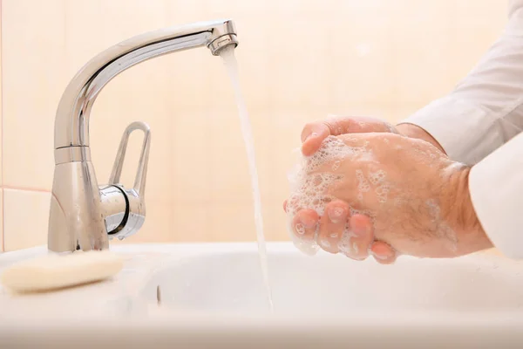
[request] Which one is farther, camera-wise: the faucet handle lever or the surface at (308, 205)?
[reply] The faucet handle lever
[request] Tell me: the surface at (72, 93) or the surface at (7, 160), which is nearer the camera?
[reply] The surface at (72, 93)
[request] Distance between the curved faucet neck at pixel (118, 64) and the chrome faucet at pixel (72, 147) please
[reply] 6.8cm
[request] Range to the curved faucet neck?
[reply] 54.5cm
